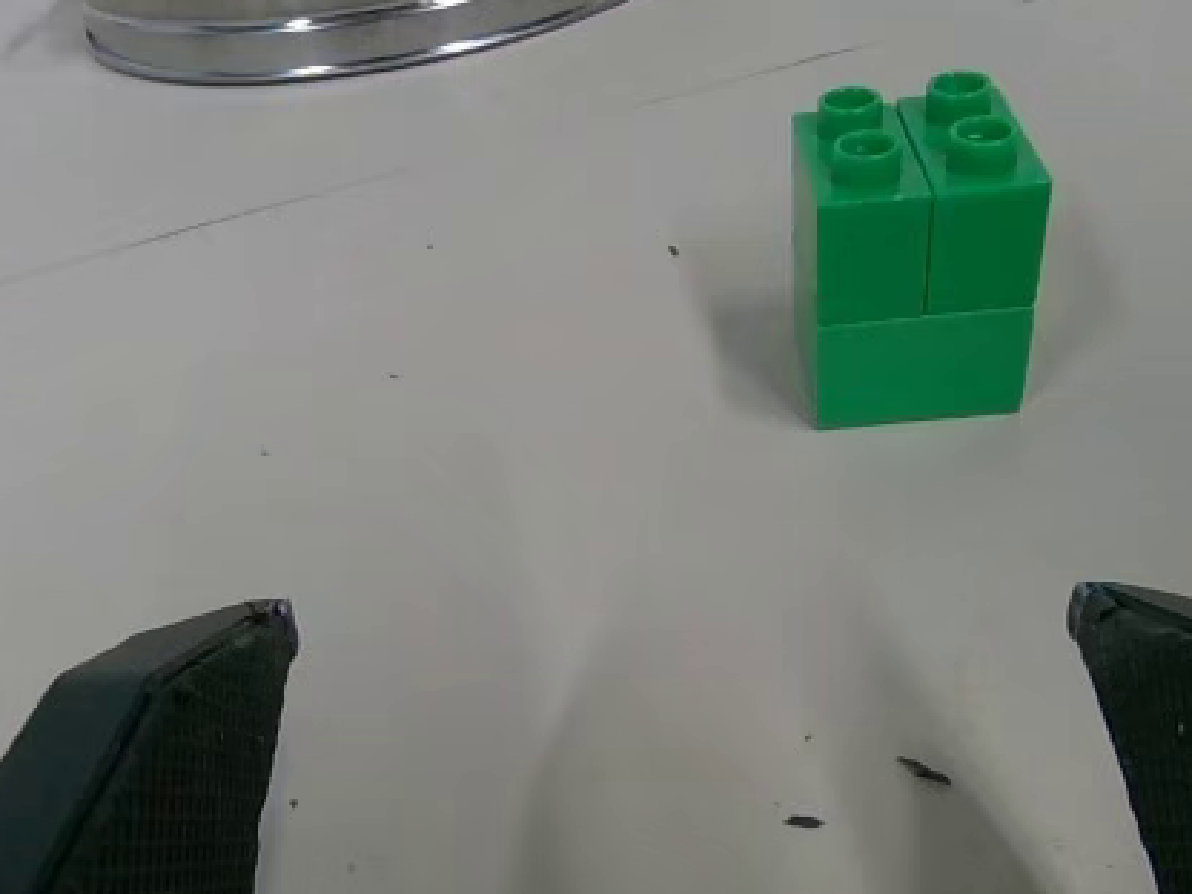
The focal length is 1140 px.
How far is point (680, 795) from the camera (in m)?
0.129
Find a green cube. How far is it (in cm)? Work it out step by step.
Position in the image: (992, 184)
Opposite edges: (933, 196), (1049, 179)
Apparent span = √((1049 − 933)² + (196 − 179)²) = 117 px
Physical span ≈ 1.6 cm
Depth = focal length × physical span ÷ apparent span = 1140 × 1.6 ÷ 117 = 15.6 cm
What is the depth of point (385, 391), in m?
0.199
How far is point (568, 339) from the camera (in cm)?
20.4
